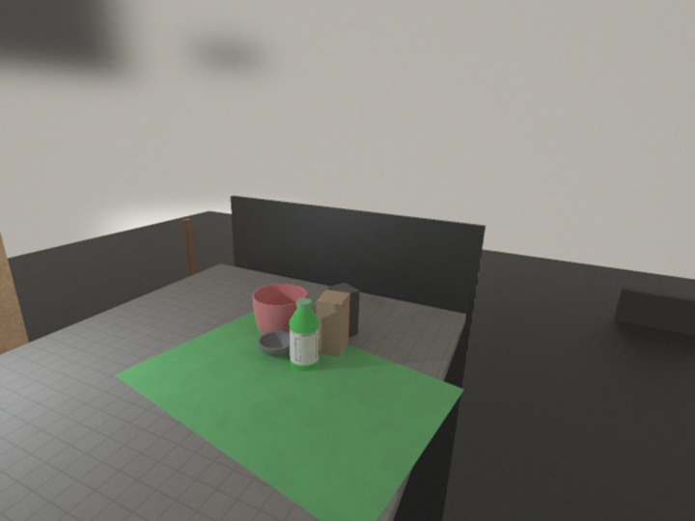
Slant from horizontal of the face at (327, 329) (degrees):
90
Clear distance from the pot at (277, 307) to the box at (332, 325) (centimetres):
6.6
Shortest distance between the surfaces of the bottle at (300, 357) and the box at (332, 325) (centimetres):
2.0
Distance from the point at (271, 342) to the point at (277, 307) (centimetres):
8.3
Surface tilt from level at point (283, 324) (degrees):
82
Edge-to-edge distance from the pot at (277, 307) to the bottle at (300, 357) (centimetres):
8.6
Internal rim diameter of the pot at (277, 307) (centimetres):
13.1
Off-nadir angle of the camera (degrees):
71
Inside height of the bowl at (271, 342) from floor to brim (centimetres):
3.1
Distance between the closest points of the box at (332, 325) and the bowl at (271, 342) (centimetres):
4.8
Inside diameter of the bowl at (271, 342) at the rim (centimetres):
7.3
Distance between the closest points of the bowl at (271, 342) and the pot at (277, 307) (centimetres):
2.3
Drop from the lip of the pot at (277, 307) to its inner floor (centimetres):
8.4
